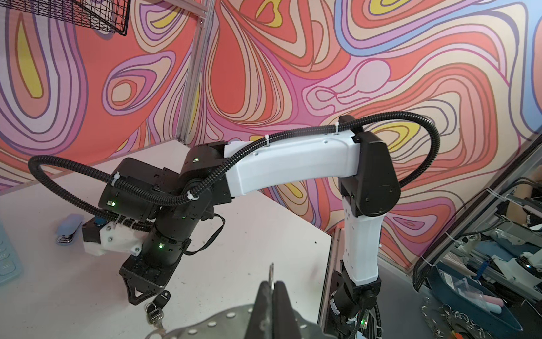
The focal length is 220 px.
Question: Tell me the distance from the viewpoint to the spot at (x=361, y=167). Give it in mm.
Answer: 313

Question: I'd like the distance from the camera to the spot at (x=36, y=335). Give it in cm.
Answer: 32.1

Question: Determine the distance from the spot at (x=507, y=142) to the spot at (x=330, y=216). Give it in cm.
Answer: 52.8

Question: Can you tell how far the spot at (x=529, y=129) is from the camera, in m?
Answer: 0.562

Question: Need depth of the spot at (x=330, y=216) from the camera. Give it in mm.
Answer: 835

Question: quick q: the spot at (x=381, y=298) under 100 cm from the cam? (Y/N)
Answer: Y.

